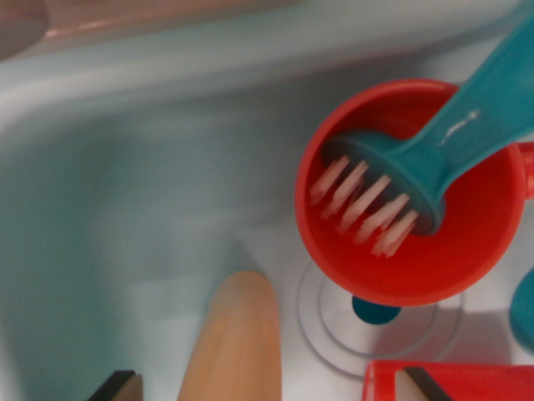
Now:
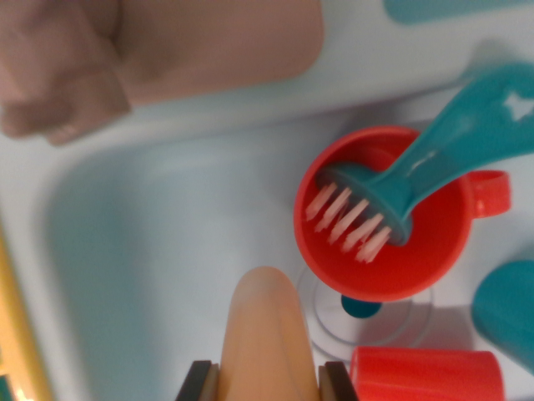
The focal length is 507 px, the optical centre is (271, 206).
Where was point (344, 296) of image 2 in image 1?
[356, 299]
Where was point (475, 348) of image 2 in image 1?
[514, 362]
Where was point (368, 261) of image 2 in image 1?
[388, 254]
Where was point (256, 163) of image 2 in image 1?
[250, 135]
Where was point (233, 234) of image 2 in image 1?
[222, 222]
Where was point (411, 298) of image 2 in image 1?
[437, 301]
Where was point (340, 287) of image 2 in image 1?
[352, 287]
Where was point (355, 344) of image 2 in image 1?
[369, 356]
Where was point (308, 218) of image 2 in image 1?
[313, 201]
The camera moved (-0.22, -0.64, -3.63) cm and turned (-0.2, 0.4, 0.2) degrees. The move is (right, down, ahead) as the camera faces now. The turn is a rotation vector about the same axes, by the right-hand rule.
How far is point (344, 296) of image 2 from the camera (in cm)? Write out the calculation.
Match in image 1: (356, 299)
Lens distortion: small
With the camera's turn undone = (356, 299) rotated by (0.2, -0.4, -0.2) degrees = (353, 297)
Shift in x = 353 - 344 = 9 px, too small to triangulate
Depth by eye ~ 22.0 cm
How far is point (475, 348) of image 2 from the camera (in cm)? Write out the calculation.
Match in image 1: (514, 362)
Lens distortion: small
With the camera's turn undone = (514, 362) rotated by (0.2, -0.4, -0.2) degrees = (510, 359)
Shift in x = 510 - 475 = 35 px
Pixels from centre = 510 - 271 = 239 px
Depth = (focal length * move right - pixels from centre * move ahead) / shift = (507 * (-0.22) - 239 * (-3.63)) / 35 = (-111.54 - (-867.57)) / 35 = 756.03 / 35 = 21.6 cm
